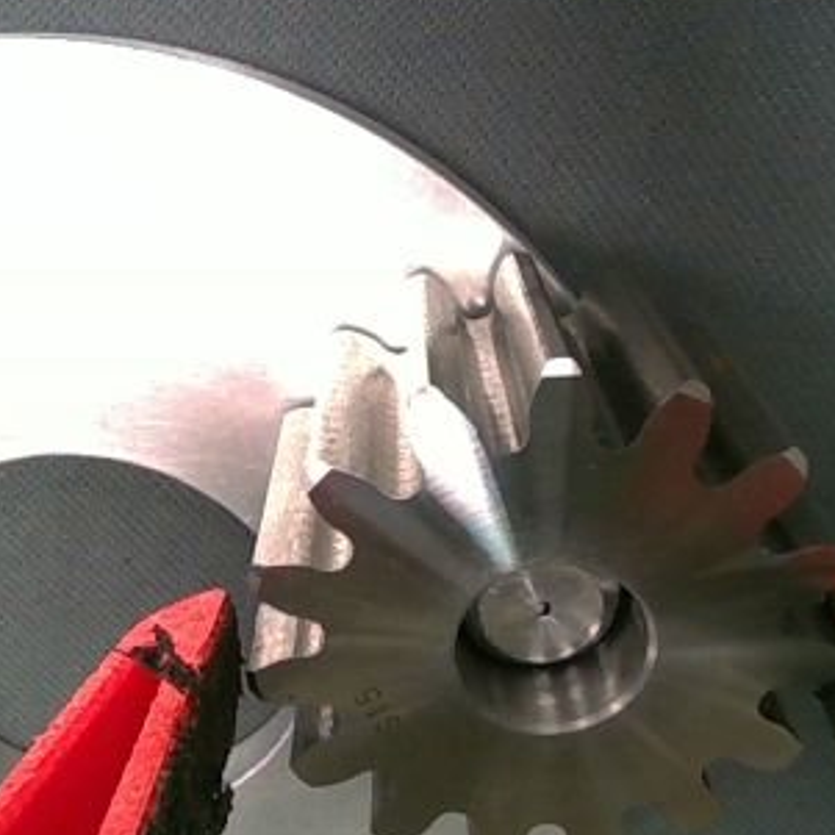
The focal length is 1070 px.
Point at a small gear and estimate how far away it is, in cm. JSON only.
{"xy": [522, 622], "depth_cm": 9.0}
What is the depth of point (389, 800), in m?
0.091
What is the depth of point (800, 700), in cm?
13.9
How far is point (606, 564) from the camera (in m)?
0.083
